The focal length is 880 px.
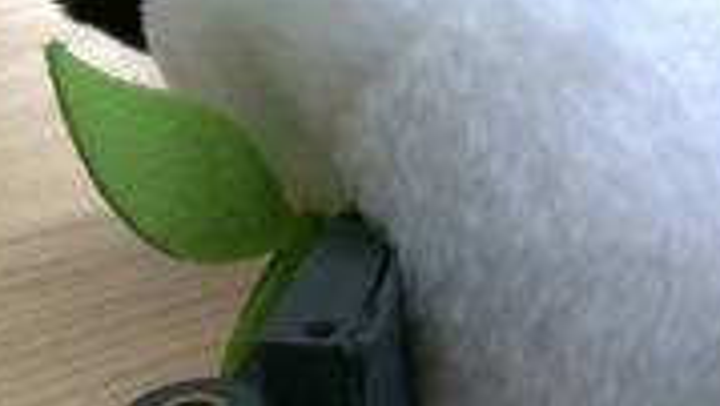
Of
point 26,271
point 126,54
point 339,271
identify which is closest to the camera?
point 339,271

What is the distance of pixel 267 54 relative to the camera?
0.11m

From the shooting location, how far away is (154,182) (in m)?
0.12

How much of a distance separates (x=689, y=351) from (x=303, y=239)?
0.05 metres

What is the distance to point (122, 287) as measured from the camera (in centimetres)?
16.9

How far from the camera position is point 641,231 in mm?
90

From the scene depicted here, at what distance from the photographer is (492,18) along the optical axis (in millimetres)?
97

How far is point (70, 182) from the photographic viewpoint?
7.24 inches

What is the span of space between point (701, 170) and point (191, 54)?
6.2 centimetres

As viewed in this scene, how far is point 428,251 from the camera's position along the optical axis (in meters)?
0.09

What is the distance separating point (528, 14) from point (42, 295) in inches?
4.26

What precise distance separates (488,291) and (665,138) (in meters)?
0.03

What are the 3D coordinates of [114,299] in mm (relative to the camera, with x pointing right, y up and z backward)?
(-42, -17, -167)

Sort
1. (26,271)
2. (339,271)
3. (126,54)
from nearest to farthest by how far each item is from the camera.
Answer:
(339,271) → (26,271) → (126,54)

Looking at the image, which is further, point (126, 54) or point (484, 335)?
point (126, 54)

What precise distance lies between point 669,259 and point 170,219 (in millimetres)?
64

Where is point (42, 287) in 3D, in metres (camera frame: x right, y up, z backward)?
(-0.054, -0.015, -0.167)

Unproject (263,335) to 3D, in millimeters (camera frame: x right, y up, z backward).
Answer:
(-8, -11, -76)

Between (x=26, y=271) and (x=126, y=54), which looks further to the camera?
(x=126, y=54)

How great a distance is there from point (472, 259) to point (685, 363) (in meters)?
0.03

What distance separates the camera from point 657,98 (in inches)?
3.56

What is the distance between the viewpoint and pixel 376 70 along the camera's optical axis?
100 millimetres
